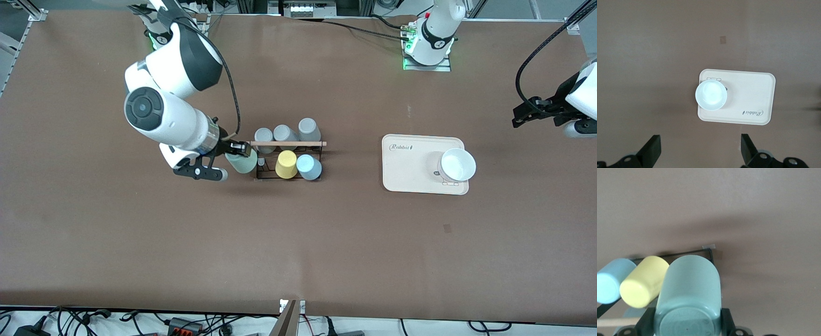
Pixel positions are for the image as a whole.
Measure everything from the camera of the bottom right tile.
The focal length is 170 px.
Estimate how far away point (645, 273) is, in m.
0.30
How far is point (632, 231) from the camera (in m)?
0.42
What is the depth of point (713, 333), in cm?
13.6
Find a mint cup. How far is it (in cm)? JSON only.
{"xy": [689, 302], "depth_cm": 13.4}
